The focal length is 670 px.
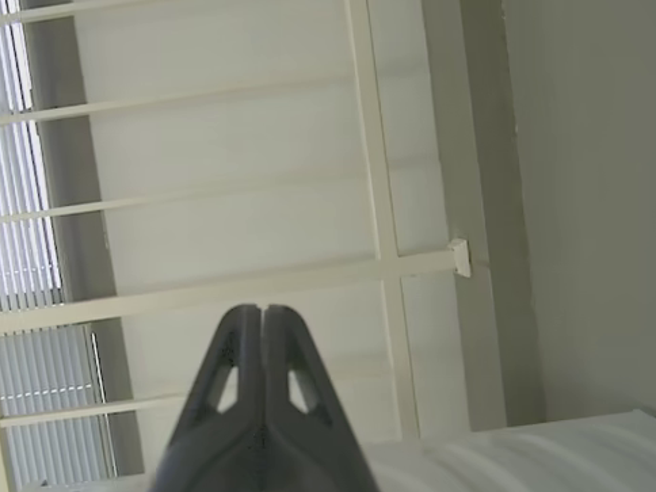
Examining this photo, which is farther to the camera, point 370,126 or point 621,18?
point 370,126

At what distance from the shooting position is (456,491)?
26.19 inches

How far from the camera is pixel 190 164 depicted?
1.147 meters

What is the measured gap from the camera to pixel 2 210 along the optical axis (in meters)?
1.103

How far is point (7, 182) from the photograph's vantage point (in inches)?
43.19

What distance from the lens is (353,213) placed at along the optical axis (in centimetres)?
118.1

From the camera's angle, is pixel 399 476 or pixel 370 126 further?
pixel 370 126

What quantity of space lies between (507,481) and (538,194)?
0.585 meters

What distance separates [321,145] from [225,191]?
185mm

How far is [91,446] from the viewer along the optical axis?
1.139 meters

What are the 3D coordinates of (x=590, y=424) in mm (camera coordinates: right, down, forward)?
(282, 195, 783)

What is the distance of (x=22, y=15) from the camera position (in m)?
1.089

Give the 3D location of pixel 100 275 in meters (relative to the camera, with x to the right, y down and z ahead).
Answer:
(-0.399, 0.054, 1.143)

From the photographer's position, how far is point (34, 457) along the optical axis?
1143 millimetres

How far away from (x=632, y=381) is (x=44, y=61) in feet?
3.402

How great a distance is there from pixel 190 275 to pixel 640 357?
0.689 meters

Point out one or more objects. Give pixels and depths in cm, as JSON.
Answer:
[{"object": "white railing", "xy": [161, 136], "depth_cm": 113.8}]
